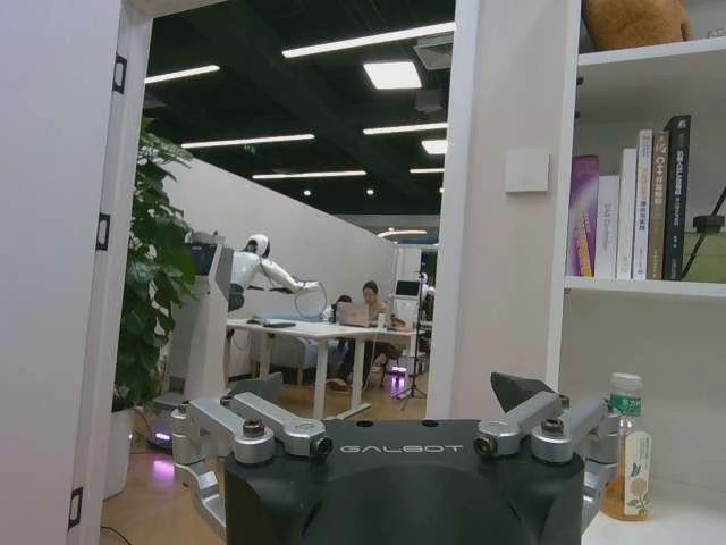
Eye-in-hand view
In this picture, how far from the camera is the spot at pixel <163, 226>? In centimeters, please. approx. 198.9 centimeters
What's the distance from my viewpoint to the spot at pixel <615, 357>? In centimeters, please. approx. 84.8 centimeters
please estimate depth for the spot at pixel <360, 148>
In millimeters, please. approx. 6453 millimeters
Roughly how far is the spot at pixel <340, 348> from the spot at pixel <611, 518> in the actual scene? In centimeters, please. approx. 403.0 centimeters
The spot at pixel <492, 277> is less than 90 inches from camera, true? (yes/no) yes
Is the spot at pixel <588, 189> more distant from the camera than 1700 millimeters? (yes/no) no
